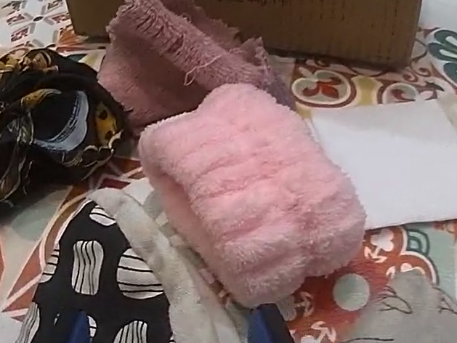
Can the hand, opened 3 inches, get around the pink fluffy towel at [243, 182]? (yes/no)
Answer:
Yes.
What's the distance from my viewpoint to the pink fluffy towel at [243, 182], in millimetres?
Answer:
143 millimetres.
